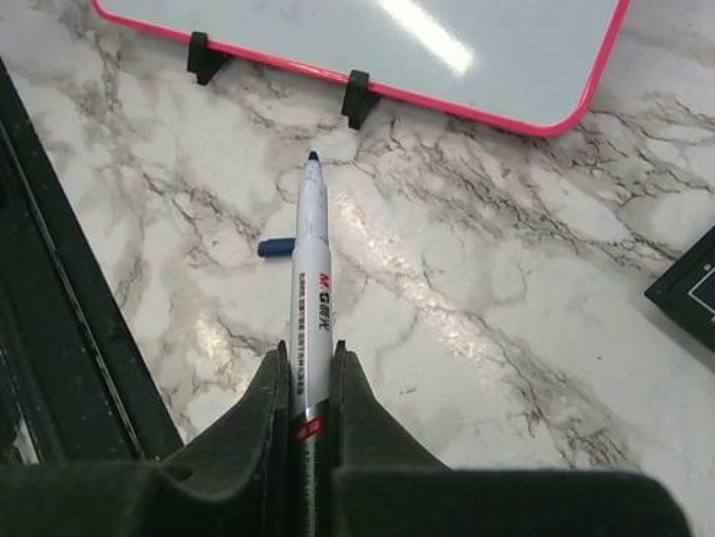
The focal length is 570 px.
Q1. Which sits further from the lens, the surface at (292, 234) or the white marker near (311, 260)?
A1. The surface at (292, 234) is the farther one.

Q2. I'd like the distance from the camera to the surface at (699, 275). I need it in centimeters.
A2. The camera is 30.6 cm from the surface at (699, 275).

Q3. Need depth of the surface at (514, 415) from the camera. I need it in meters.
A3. I'd estimate 0.319 m.

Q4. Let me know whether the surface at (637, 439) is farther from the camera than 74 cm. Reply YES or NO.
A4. NO

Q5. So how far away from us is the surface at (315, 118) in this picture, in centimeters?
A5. About 43.6 cm.

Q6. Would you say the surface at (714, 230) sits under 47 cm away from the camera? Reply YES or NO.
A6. YES

